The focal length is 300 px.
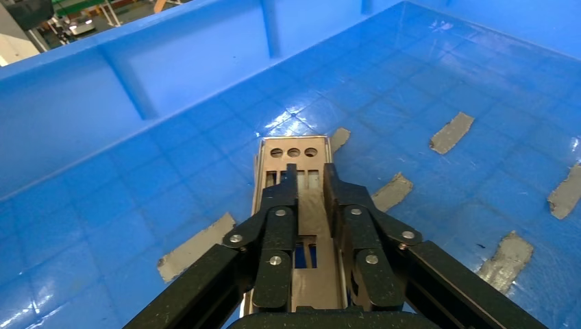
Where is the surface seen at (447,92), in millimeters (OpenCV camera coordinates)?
(122, -59, 231)

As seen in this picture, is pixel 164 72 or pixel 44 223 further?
pixel 164 72

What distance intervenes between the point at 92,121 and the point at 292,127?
5.27 inches

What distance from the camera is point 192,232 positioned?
0.167 metres

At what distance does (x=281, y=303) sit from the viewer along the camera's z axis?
0.077 m

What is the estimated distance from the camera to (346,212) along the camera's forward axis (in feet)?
0.390

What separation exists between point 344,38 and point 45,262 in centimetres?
28.7

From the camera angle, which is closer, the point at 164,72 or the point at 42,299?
the point at 42,299

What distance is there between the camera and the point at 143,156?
0.674 ft

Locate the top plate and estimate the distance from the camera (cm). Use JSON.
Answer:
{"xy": [294, 154], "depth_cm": 18.9}

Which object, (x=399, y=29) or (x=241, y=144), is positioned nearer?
(x=241, y=144)

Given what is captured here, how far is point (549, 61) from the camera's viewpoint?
0.816 feet

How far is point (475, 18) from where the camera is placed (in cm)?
28.9

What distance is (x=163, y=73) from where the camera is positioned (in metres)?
0.207

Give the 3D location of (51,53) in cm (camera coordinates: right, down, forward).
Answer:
(-13.6, -6.5, 16.8)

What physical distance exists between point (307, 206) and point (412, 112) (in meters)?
0.117

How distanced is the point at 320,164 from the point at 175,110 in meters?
0.125

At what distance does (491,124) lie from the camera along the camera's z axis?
20.7cm
